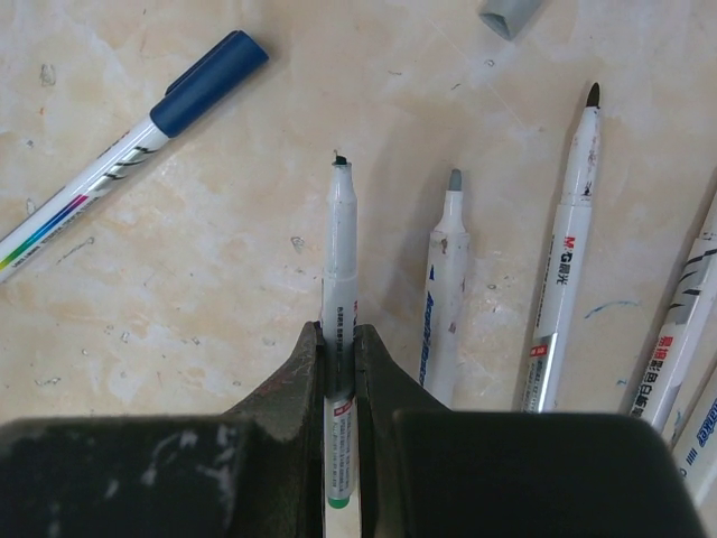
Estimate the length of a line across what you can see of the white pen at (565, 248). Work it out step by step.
True size ≈ 1.1 cm
Edges: (550, 245), (585, 252)
Size in pixels = √((585 − 550)² + (252 − 245)²) = 36 px
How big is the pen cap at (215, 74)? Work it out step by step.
True size ≈ 4.1 cm
Edges: (156, 126), (254, 41)
Size in pixels = √((254 − 156)² + (126 − 41)²) = 130 px
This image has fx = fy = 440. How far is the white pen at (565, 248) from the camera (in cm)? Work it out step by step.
Distance = focal length × true size ÷ size in pixels = 440 × 1.1 ÷ 36 = 13.4 cm
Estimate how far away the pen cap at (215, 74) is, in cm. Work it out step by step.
Distance = focal length × true size ÷ size in pixels = 440 × 4.1 ÷ 130 = 13.9 cm
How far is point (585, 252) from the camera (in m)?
0.143
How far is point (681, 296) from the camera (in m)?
0.137
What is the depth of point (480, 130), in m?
0.139
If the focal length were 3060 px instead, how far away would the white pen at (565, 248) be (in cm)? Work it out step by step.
Distance = focal length × true size ÷ size in pixels = 3060 × 1.1 ÷ 36 = 93.5 cm
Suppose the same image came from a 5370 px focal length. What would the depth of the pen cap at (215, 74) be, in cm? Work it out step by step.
Distance = focal length × true size ÷ size in pixels = 5370 × 4.1 ÷ 130 = 169.4 cm
